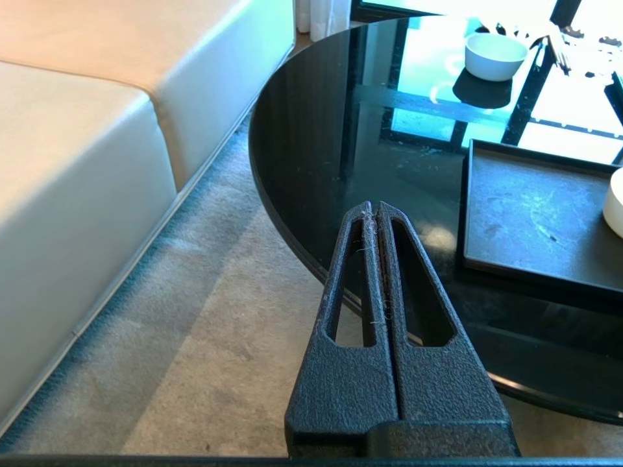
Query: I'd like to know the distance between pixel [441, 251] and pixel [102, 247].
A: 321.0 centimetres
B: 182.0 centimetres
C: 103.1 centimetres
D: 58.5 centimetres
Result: D
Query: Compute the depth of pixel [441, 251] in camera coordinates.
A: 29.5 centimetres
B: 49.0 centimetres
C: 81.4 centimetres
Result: B
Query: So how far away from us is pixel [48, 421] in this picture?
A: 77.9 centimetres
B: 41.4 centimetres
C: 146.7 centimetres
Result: A
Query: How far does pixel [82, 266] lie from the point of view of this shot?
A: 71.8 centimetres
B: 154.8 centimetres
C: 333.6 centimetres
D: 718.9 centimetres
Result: A
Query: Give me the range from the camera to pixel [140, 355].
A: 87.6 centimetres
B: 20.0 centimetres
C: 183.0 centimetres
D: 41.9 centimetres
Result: A
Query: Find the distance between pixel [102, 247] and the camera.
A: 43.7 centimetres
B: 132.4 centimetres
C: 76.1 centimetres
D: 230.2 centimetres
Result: C
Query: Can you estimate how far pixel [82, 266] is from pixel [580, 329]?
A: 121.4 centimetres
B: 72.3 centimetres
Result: B
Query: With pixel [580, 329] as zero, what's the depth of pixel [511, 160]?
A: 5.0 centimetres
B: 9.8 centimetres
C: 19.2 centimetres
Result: C
